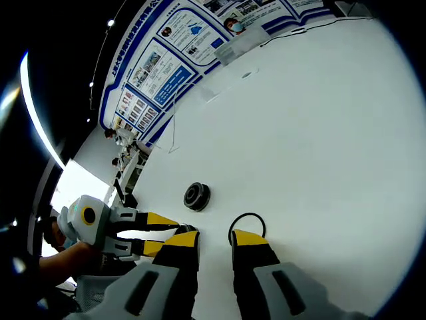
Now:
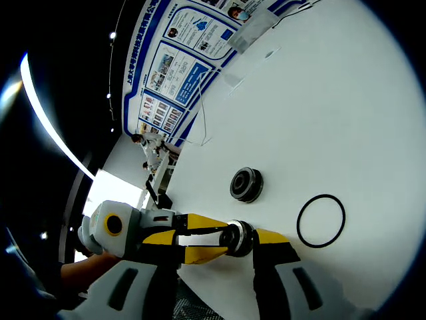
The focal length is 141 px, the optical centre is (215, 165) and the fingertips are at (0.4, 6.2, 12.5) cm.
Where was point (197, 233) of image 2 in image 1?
[154, 229]
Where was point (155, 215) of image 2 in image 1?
[122, 212]
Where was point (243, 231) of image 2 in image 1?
[192, 231]
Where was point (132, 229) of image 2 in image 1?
[102, 222]
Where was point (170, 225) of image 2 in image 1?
[134, 221]
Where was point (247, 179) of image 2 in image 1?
[197, 192]
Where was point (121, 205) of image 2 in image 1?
[96, 200]
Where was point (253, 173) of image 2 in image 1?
[201, 188]
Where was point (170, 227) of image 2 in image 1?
[133, 222]
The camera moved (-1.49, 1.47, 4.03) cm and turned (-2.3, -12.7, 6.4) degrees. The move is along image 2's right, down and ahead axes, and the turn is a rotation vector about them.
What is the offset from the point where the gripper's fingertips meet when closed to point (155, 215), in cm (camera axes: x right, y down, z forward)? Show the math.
In image 1: (122, 212)
Lens distortion: too large to triangulate
Depth ≈ 16.8 cm
Right of the camera ≈ -8.1 cm
Down from the camera ≈ 6.7 cm
From the fingertips = (right, down, depth) − fingertips = (-8.1, 6.7, 16.8) − (0.4, 6.2, 12.5) = (-8.5, 0.5, 4.3) cm
Would closing now pinch that exact spot? no
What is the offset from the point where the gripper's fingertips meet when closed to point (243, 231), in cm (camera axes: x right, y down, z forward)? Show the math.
In image 1: (192, 231)
Lens distortion: too large to triangulate
Depth ≈ 12.6 cm
Right of the camera ≈ 2.7 cm
Down from the camera ≈ 6.5 cm
From the fingertips = (right, down, depth) − fingertips = (2.7, 6.5, 12.6) − (0.4, 6.2, 12.5) = (2.3, 0.3, 0.1) cm
Would closing now pinch that exact spot? maybe
